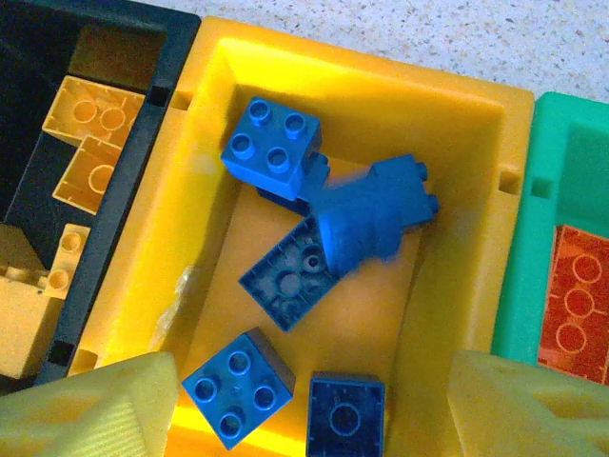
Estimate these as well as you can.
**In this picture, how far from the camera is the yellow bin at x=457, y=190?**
approx. 15.0 cm

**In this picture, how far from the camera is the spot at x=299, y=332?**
approx. 18.4 cm

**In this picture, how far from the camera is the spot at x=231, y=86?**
approx. 14.8 cm

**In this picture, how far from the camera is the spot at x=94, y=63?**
approx. 17.3 cm

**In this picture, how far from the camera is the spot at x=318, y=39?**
approx. 21.8 cm

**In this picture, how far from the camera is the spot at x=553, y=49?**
approx. 21.2 cm

